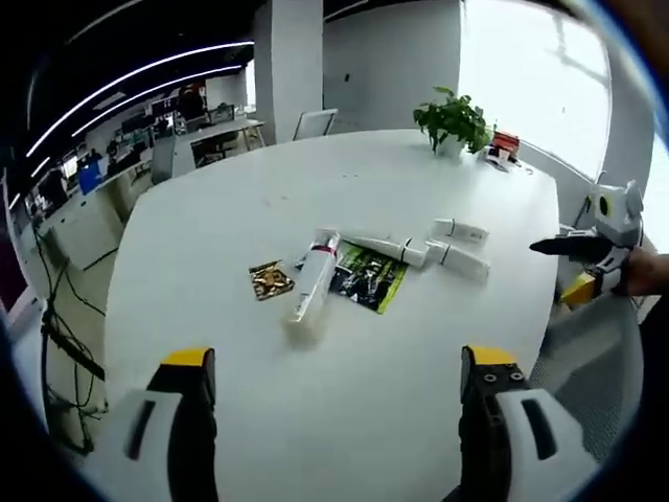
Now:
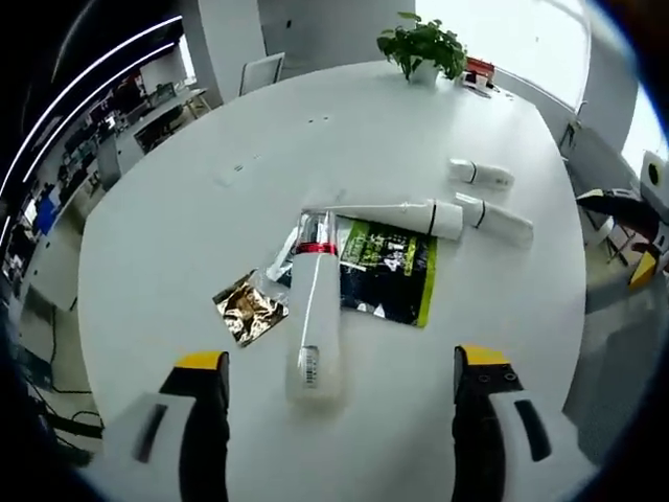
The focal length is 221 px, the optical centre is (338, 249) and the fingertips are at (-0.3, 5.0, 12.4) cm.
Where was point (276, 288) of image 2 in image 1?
[293, 271]
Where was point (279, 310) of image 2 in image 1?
[291, 285]
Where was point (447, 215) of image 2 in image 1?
[415, 250]
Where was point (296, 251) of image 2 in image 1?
[311, 248]
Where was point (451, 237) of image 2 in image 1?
[416, 265]
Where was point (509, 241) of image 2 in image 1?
[466, 274]
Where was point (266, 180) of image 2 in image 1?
[299, 209]
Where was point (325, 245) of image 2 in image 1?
[329, 247]
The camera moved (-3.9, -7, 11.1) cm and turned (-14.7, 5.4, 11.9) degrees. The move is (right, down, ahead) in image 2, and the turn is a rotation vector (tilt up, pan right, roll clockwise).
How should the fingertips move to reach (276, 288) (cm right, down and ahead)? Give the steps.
Same point in image 1: (293, 271)
Lens distortion: small
Without the rotation = (293, 271) rotated by (14.7, -5.4, -11.9) degrees = (270, 225)
Disparity in y = 225 - 288 = -63 px
Pixels from centre = 225 - 249 = -24 px
Depth = (focal length · move down - pixels from centre · move ahead) / disparity = (221 · (-7) - (-24) · 11.1) / (-63) = (-1547 - (-266.4)) / (-63) = -1280.6 / (-63) = 20.3 cm
Right of the camera ≈ -6.0 cm
Down from the camera ≈ 3.6 cm
From the fingertips = (right, down, depth) - fingertips = (-6.0, 3.6, 20.3) - (-0.3, 5.0, 12.4) = (-5.7, -1.4, 7.9) cm
Between the fingers? no
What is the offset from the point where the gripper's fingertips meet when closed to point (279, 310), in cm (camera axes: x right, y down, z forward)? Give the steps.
Same point in image 1: (291, 285)
Lens distortion: small
Without the rotation = (291, 285) rotated by (14.7, -5.4, -11.9) degrees = (272, 240)
Disparity in y = 240 - 310 = -70 px
Pixels from centre = 240 - 249 = -9 px
Depth = (focal length · move down - pixels from centre · move ahead) / disparity = (221 · (-7) - (-9) · 11.1) / (-70) = (-1547 - (-99.9)) / (-70) = -1447.1 / (-70) = 20.7 cm
Right of the camera ≈ -5.8 cm
Down from the camera ≈ 5.9 cm
From the fingertips = (right, down, depth) - fingertips = (-5.8, 5.9, 20.7) - (-0.3, 5.0, 12.4) = (-5.5, 0.9, 8.3) cm
Between the fingers? no
